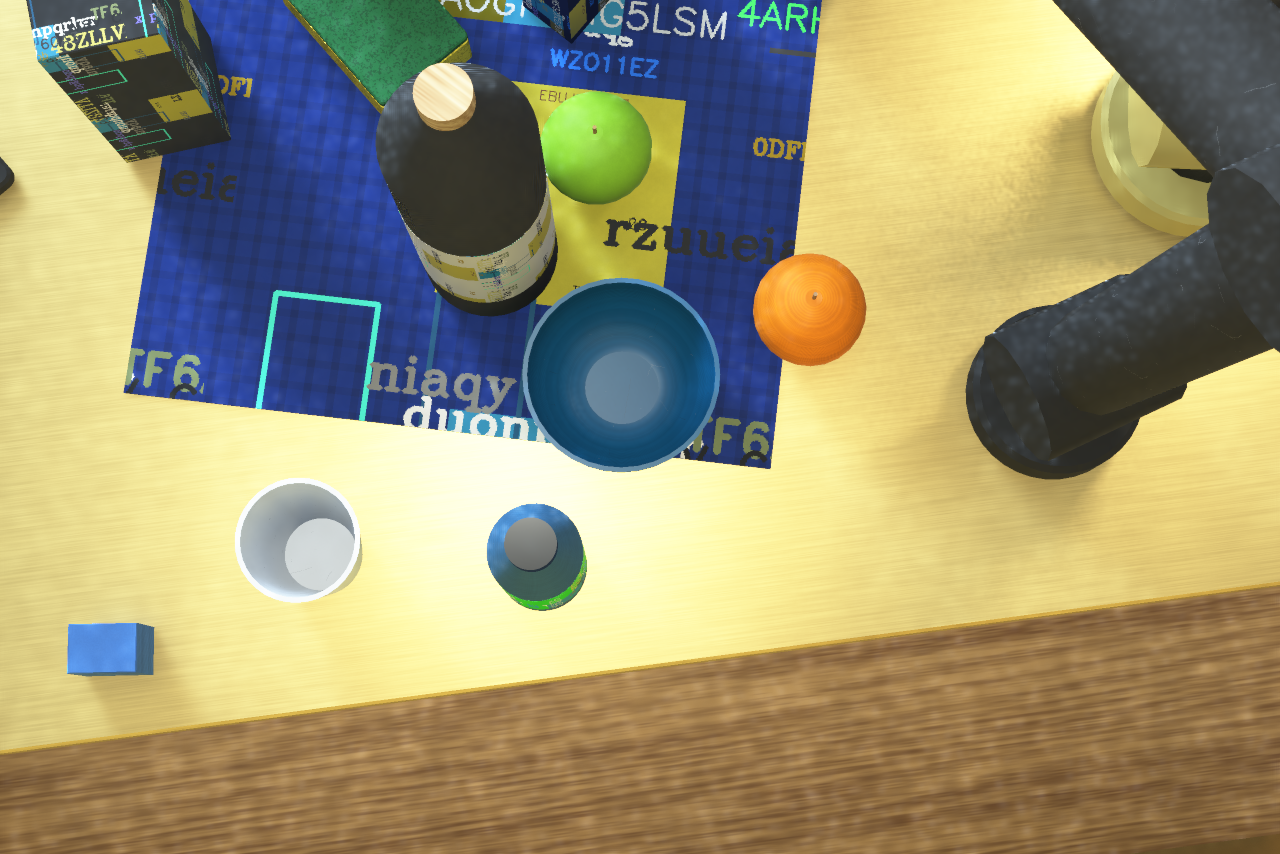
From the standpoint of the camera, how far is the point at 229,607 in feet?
4.047

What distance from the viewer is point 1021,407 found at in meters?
1.151

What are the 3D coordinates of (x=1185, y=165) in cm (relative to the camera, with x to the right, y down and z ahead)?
(32.9, -15.8, 117.1)

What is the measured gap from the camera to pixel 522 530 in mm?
1102

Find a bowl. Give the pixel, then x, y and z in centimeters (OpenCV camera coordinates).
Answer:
(621, 375), at (-1.2, -3.3, 125.2)

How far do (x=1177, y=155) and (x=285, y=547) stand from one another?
0.601 m

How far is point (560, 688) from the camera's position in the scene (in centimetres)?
190.7

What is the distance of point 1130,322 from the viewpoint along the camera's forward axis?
0.948 metres

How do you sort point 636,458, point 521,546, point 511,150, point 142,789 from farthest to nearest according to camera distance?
point 142,789
point 636,458
point 521,546
point 511,150

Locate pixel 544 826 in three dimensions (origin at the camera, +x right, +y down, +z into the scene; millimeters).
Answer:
(-93, 387, 1885)

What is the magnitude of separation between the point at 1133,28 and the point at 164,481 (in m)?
0.704

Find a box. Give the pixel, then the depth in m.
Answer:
[134, 71], 1.135 m

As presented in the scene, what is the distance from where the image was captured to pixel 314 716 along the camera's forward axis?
1902mm

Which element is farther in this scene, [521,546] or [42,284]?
[42,284]

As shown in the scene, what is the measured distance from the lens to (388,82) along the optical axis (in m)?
1.248

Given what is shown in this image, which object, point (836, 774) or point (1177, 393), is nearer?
point (1177, 393)

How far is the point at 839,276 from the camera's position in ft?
3.956

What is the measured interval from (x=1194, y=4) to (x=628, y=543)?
0.567 metres

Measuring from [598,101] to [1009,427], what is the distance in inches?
12.96
